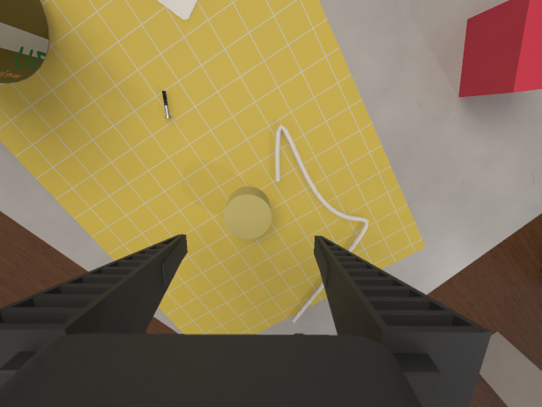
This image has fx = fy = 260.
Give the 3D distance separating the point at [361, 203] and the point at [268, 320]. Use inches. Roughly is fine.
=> ~6 inches
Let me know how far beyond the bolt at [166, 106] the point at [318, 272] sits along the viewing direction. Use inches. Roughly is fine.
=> ~2 inches
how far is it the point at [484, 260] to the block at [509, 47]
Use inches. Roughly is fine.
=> ~53 inches
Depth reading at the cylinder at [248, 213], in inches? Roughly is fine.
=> ~8 inches
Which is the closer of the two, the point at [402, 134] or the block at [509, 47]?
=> the block at [509, 47]
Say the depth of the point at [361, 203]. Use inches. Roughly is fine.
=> ~9 inches
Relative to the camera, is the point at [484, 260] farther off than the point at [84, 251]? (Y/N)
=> Y
